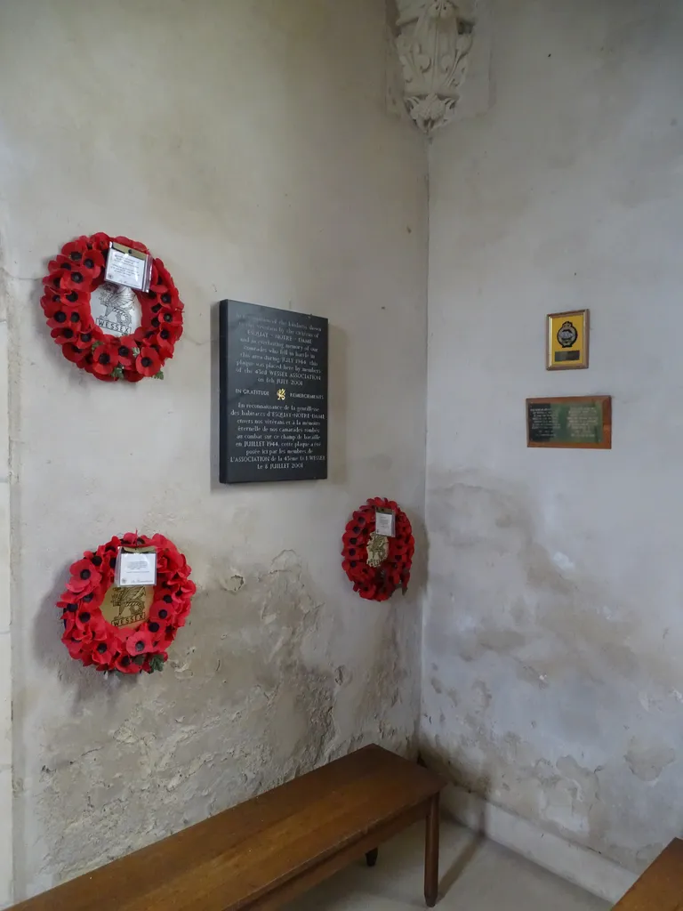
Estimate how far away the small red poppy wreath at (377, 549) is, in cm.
219.9
